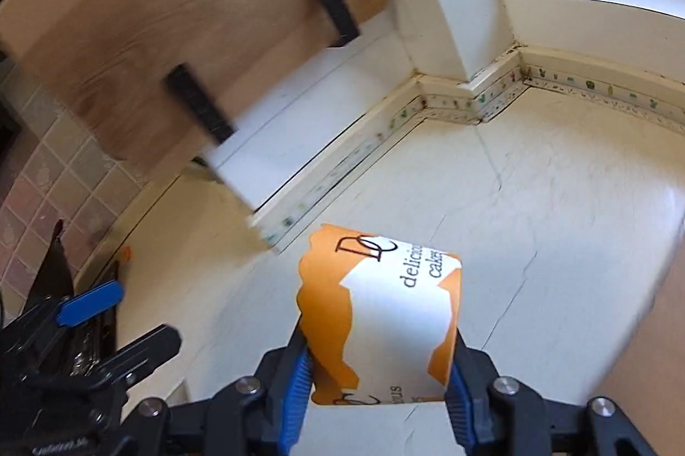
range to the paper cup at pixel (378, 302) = 9.1 cm.
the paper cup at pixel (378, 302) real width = 4.4 cm.
